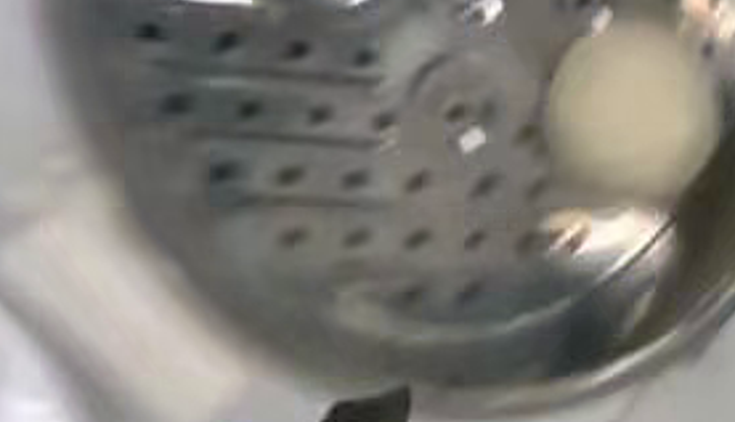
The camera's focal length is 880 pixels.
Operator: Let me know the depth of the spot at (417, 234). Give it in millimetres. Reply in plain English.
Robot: The estimated depth of the spot at (417, 234) from the camera is 357 mm.
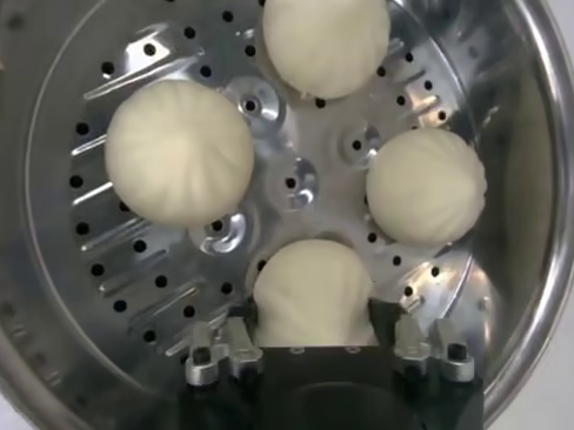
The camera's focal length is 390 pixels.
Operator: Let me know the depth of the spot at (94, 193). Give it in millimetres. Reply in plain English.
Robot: The estimated depth of the spot at (94, 193) from the camera is 213 mm.
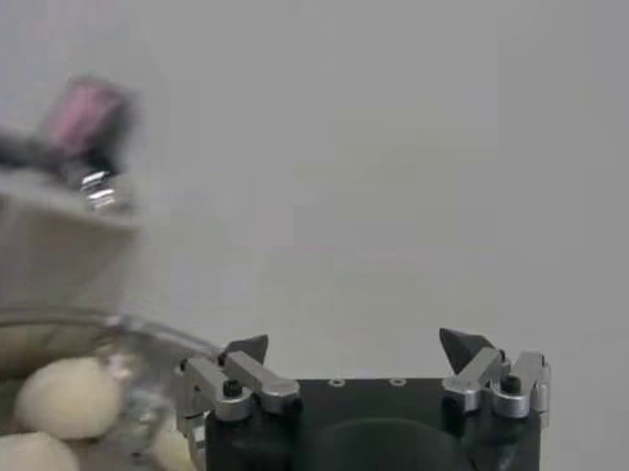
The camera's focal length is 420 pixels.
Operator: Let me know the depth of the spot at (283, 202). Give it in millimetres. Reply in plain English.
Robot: The estimated depth of the spot at (283, 202) from the camera is 751 mm.
